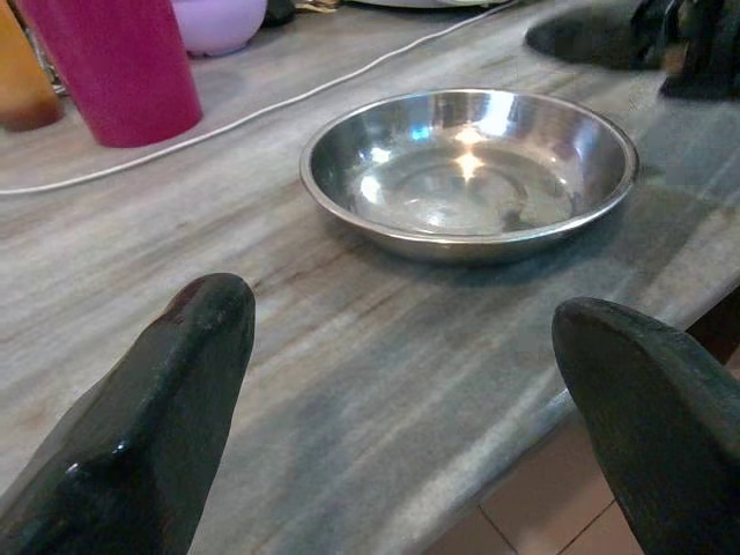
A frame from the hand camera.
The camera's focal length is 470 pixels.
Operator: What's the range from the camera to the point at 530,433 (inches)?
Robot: 5.8 inches
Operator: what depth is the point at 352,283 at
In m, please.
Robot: 0.204 meters
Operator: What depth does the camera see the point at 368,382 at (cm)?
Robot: 16.6 centimeters
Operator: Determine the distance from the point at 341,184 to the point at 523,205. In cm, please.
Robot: 9.6 centimeters
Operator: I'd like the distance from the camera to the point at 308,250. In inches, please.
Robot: 8.8 inches
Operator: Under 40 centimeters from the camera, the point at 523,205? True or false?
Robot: True
